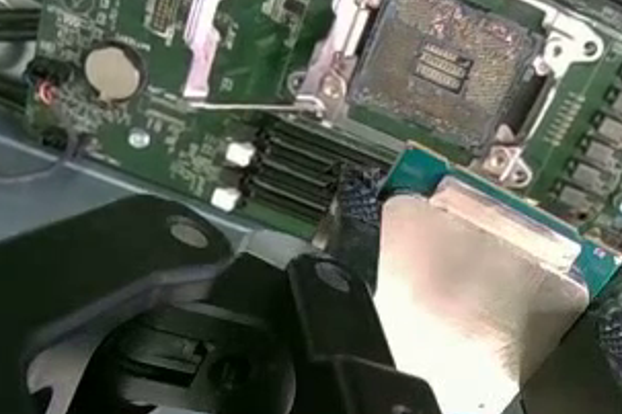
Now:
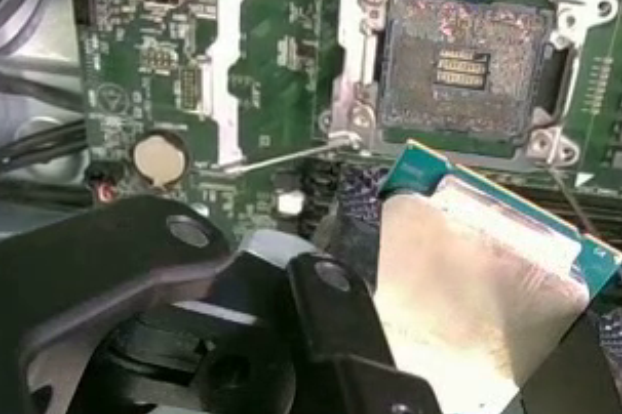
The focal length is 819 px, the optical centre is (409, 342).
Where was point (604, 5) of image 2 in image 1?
[591, 45]
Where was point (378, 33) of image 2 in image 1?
[371, 10]
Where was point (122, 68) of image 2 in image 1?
out of view
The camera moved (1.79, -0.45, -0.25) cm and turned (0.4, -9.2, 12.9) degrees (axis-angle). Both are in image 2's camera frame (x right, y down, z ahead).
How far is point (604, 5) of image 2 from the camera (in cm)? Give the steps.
In image 1: (591, 45)
Lens distortion: small
Without the rotation = (591, 45) rotated by (-0.4, 9.2, -12.9) degrees = (658, -11)
Parallax in x = 658 - 604 = 54 px
Pixels from centre = 658 - 409 = 249 px
Depth = (focal length * move right - pixels from centre * move ahead) / parallax = (819 * 1.79 - 249 * (-0.25)) / 54 = (1466.01 - (-62.25)) / 54 = 1528.26 / 54 = 28.3 cm
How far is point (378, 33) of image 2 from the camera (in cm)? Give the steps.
In image 1: (371, 10)
Lens distortion: small
Without the rotation = (371, 10) rotated by (-0.4, 9.2, -12.9) degrees = (429, 19)
Parallax in x = 429 - 378 = 51 px
Pixels from centre = 429 - 409 = 20 px
Depth = (focal length * move right - pixels from centre * move ahead) / parallax = (819 * 1.79 - 20 * (-0.25)) / 51 = (1466.01 - (-5)) / 51 = 1471.01 / 51 = 28.8 cm
